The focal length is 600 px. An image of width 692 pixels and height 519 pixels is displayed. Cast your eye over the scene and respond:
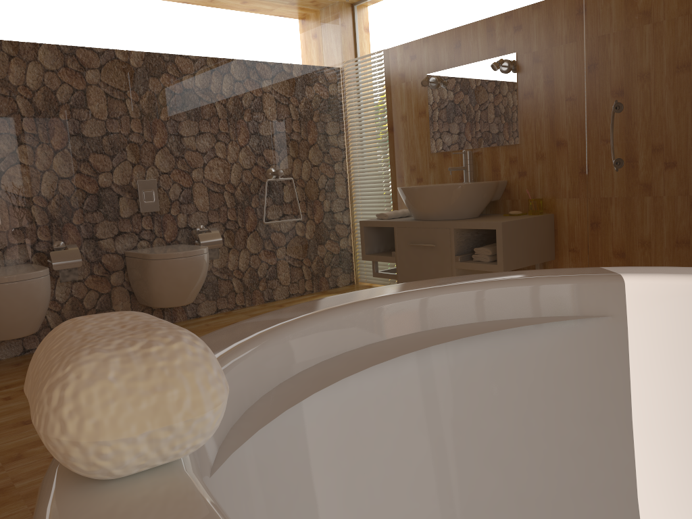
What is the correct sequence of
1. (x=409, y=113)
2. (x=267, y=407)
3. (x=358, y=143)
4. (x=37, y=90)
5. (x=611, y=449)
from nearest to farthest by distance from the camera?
(x=267, y=407) < (x=611, y=449) < (x=37, y=90) < (x=409, y=113) < (x=358, y=143)

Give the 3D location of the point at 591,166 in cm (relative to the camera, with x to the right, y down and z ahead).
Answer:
(100, -38, 243)

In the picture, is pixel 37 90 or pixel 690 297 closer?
pixel 690 297

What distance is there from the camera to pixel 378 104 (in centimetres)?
442

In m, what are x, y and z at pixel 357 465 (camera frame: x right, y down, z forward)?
(0.01, 0.25, 0.72)

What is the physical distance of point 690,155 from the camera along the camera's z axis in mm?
2425

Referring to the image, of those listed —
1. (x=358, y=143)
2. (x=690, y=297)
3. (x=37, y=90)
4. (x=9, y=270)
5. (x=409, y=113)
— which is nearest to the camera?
(x=690, y=297)

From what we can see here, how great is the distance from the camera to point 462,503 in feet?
2.63

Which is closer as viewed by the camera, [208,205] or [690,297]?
[690,297]

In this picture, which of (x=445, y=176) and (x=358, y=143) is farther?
(x=358, y=143)

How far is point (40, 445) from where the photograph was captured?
6.90ft

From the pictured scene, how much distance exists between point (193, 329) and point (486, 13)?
8.84ft

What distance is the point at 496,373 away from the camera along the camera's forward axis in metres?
0.82

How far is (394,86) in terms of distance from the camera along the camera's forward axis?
4.26 metres

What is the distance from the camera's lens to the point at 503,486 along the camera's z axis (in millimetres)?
820

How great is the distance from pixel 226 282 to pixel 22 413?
1811 mm

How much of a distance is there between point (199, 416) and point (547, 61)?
3.46 m

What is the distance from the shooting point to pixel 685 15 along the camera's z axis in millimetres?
2353

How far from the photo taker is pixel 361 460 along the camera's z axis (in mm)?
723

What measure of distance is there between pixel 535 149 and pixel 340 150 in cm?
168

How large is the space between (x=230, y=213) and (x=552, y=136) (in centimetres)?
212

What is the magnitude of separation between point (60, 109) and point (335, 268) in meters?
2.23

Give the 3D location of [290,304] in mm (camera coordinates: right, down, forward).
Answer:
(-396, 319, 4255)
